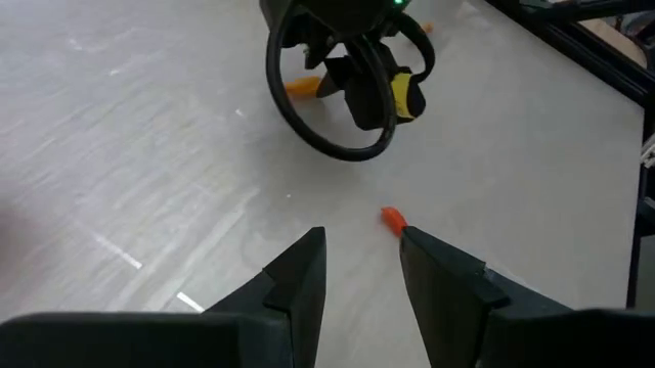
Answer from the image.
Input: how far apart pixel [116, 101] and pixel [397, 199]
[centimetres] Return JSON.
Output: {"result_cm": 26.9}
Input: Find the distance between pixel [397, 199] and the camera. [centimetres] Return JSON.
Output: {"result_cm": 32.4}
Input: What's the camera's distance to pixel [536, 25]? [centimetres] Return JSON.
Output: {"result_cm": 51.0}
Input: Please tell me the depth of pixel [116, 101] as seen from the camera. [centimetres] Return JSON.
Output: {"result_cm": 28.6}
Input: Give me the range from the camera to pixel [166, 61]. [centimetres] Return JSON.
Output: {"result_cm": 31.5}
